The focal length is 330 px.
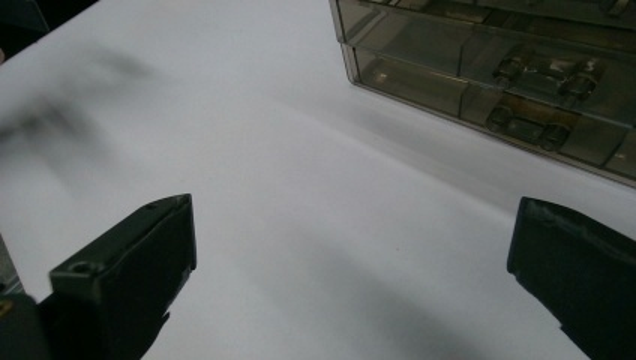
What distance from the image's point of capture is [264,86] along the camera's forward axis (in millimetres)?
257

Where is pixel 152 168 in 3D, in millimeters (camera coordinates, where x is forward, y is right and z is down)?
(243, -123, -9)

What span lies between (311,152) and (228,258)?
82 millimetres

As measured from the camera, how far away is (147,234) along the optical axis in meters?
0.07

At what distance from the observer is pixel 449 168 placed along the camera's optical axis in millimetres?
178

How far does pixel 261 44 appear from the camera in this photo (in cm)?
28.9

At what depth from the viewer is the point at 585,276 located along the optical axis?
6.5 centimetres

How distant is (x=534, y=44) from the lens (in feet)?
0.41

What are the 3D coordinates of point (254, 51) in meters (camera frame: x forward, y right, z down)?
(0.286, -0.055, -0.114)

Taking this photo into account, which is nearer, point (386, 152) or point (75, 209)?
point (386, 152)

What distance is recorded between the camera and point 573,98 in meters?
0.13

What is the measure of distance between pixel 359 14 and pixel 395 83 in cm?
4.9

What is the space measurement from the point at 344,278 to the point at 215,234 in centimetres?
8.4

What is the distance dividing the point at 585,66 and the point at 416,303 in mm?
116

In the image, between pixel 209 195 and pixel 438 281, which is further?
pixel 209 195

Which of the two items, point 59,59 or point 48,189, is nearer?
point 48,189

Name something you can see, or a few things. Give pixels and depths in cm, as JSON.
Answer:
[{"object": "box", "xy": [480, 51], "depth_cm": 14.4}]

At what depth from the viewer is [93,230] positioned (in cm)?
22.7
